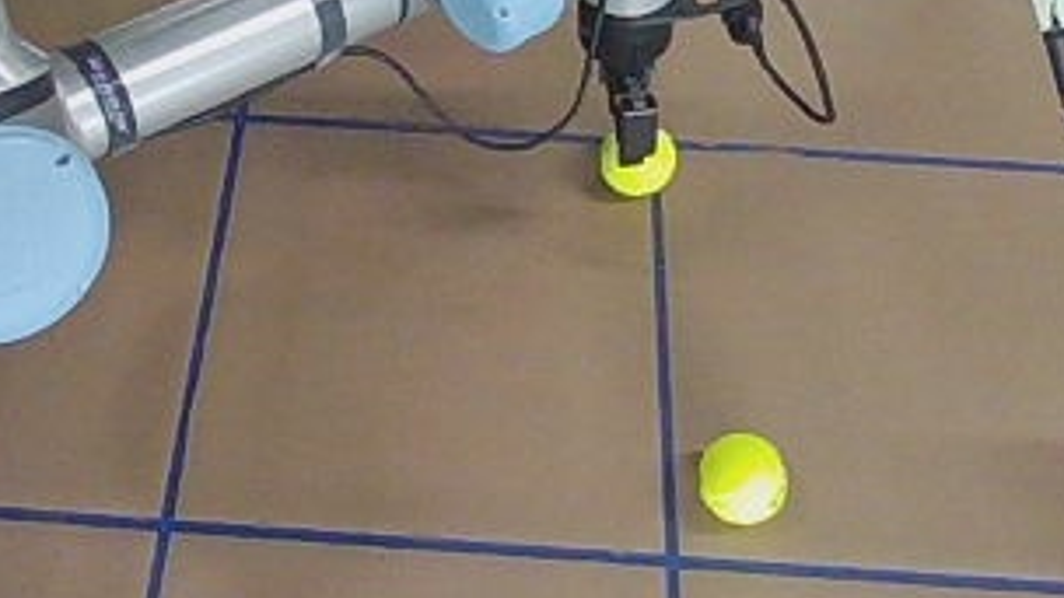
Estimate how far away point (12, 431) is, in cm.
107.0
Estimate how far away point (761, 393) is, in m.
1.091
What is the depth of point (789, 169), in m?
1.223
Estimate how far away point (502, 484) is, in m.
1.044
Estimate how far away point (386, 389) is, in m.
1.091
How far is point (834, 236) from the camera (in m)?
1.181
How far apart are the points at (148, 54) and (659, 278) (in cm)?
53.9
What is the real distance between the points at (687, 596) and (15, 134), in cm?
64.6
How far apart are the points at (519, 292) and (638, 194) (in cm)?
14.7
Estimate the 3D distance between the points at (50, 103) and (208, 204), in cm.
53.8
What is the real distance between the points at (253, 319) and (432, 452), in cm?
19.8
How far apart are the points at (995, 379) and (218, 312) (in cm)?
66.8
